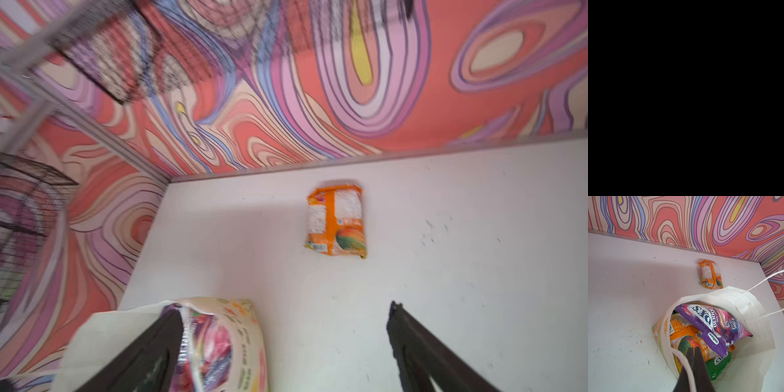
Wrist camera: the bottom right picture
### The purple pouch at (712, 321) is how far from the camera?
8.7 inches from the camera.

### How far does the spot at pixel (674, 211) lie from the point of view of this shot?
18.4 inches from the camera.

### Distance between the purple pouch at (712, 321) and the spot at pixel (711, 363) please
Straight line: 3.6 inches.

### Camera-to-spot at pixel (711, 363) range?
9.5 inches.

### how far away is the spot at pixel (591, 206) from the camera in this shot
Somewhere near 16.6 inches.

